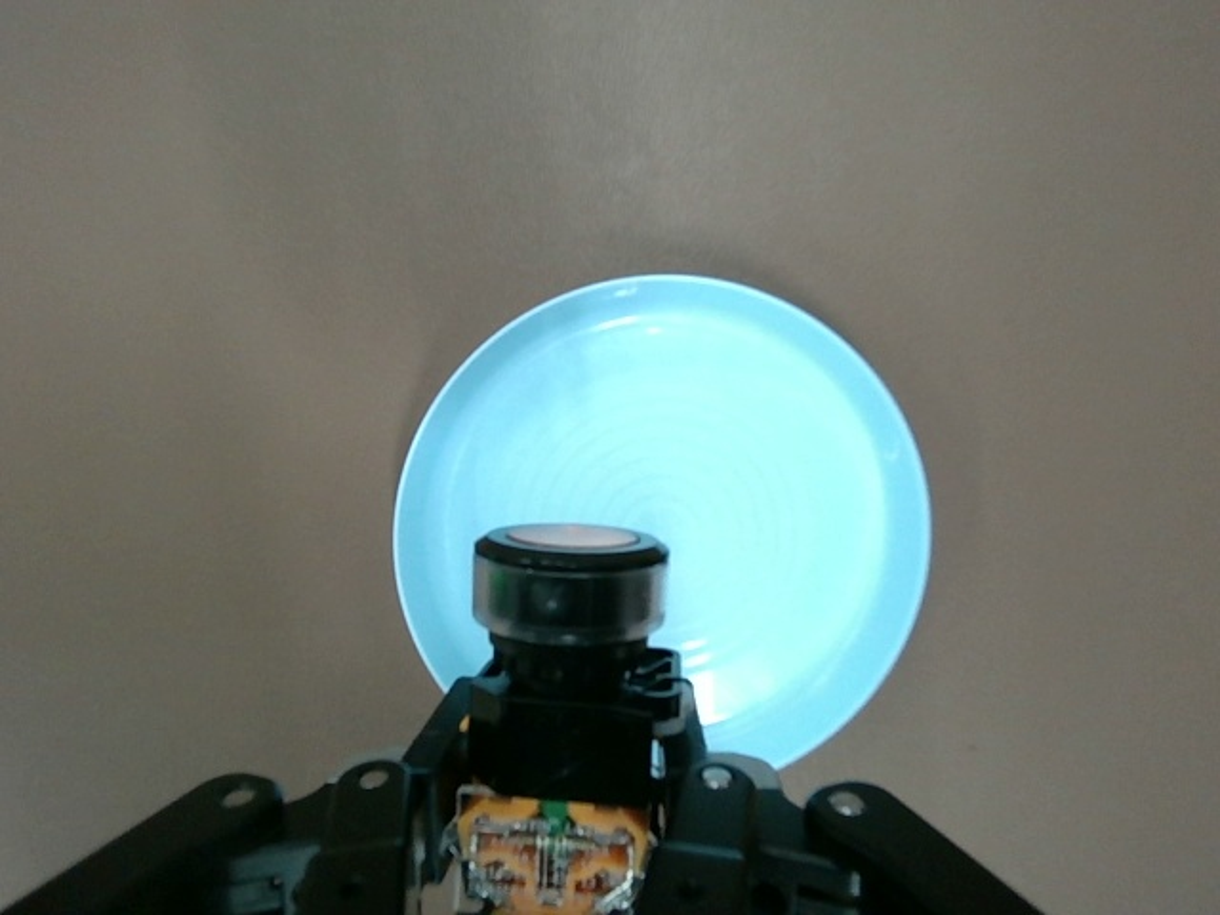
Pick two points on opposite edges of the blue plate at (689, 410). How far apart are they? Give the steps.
Physical span ≈ 18.4 cm
Edge pixels: (413, 444), (927, 565)
Apparent span = √((927 - 413)² + (565 - 444)²) = 528 px
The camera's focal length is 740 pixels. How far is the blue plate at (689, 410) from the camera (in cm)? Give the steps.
Depth = focal length × physical span / apparent span = 740 × 18.4 / 528 = 25.8 cm
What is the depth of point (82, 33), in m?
0.24
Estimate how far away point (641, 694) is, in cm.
13.2
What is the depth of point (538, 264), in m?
0.26
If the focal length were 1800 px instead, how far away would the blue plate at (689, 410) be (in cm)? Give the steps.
Depth = focal length × physical span / apparent span = 1800 × 18.4 / 528 = 62.7 cm
